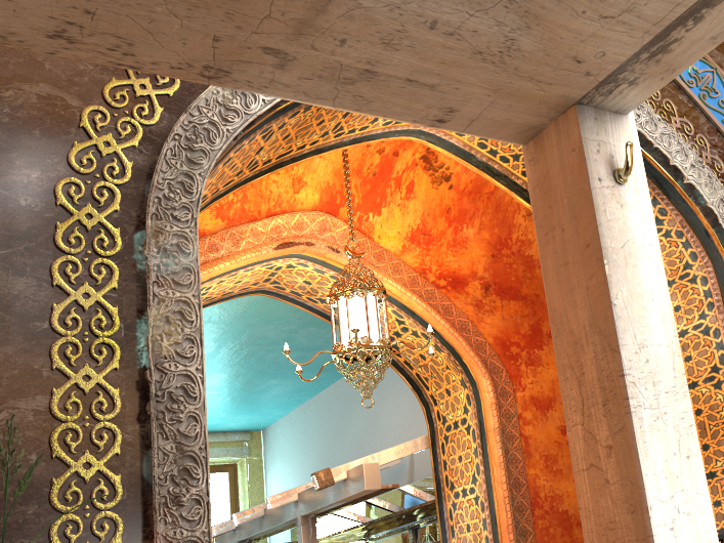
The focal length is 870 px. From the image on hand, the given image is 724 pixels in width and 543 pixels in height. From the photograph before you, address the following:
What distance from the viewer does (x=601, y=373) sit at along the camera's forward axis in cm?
209

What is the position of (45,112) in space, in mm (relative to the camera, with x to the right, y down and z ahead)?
(-1299, -652, 4006)

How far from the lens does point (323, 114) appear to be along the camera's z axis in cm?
516

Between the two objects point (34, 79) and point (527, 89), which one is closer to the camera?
point (527, 89)

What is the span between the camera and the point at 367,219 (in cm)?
824

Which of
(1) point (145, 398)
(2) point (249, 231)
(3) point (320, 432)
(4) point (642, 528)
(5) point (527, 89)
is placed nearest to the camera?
(4) point (642, 528)

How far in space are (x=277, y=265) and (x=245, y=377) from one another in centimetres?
415

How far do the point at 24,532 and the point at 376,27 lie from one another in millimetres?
2373

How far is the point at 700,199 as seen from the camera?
573 cm

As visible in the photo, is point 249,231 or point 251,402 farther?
point 251,402

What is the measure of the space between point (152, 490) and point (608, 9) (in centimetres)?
258

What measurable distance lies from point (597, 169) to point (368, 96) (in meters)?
0.61

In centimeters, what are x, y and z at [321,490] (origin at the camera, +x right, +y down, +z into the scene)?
(-39, 230, 928)

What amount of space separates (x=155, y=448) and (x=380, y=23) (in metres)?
2.19

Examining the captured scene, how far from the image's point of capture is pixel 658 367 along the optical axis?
81.8 inches

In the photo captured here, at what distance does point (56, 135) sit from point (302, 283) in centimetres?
473

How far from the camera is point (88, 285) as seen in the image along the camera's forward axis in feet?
12.5

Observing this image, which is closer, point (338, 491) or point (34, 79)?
point (34, 79)

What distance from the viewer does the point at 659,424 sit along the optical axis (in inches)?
79.2

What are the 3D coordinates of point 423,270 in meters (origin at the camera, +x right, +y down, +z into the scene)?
(0.59, 0.00, 8.50)

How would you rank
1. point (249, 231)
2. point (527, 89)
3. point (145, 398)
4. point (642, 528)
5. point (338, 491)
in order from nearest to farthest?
point (642, 528)
point (527, 89)
point (145, 398)
point (249, 231)
point (338, 491)

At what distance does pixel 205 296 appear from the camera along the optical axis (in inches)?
325

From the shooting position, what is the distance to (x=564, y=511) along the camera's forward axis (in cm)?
816
